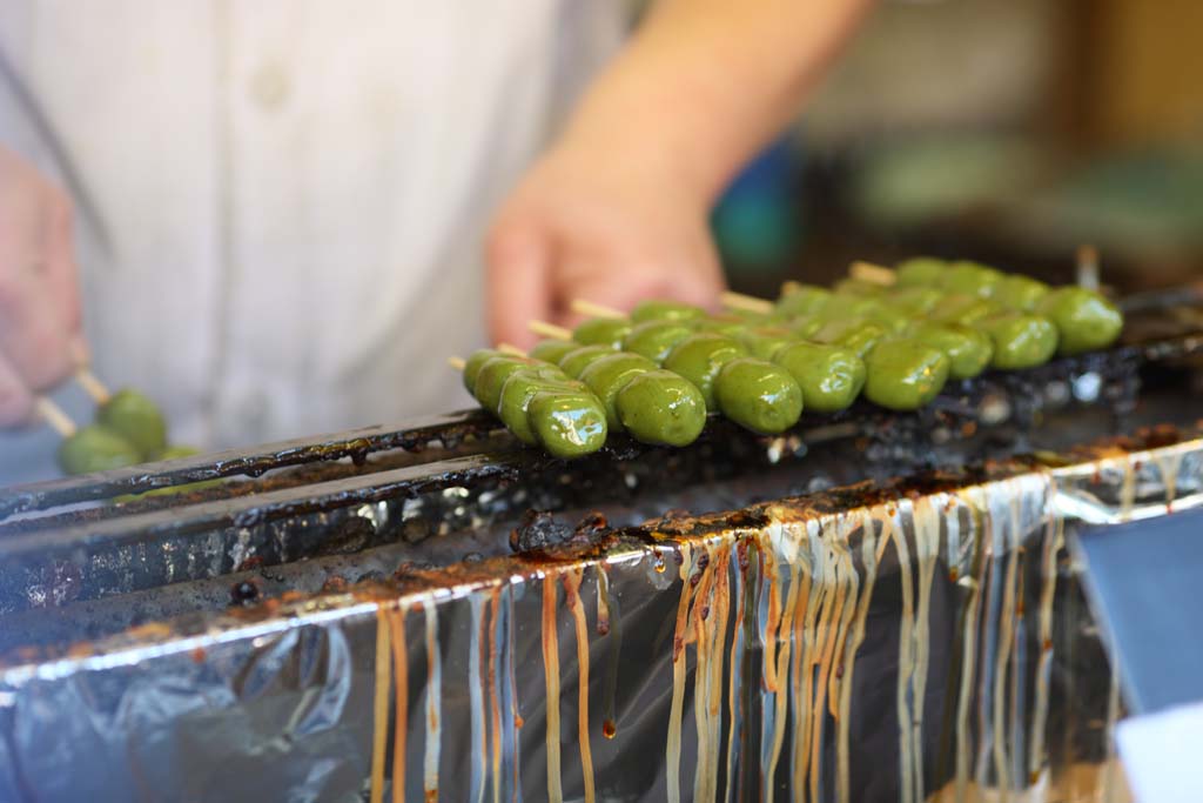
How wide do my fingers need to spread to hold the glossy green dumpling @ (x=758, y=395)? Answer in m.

Probably around 0.034 m.

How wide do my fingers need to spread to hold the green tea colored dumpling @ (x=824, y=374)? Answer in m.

Probably around 0.035 m.

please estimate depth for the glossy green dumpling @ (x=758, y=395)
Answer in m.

The camera is 0.598 m from the glossy green dumpling @ (x=758, y=395).

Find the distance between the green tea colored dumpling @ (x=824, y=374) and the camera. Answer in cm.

Somewhere near 61.5 cm.

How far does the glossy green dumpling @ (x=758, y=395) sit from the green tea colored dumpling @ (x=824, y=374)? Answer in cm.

Looks like 3.3 cm.

